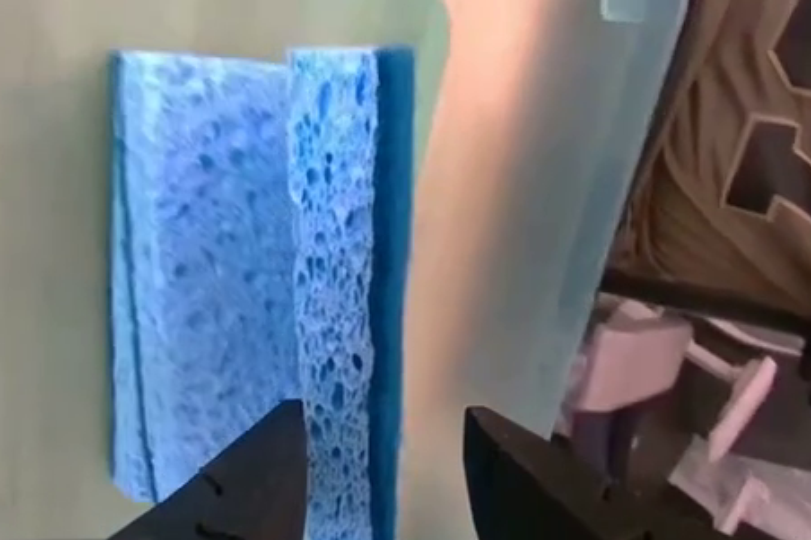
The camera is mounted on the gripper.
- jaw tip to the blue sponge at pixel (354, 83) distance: 6.1 centimetres
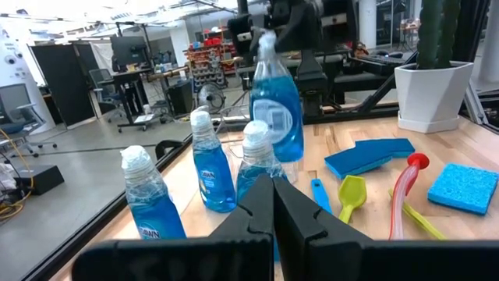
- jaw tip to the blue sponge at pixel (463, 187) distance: 36.0 centimetres
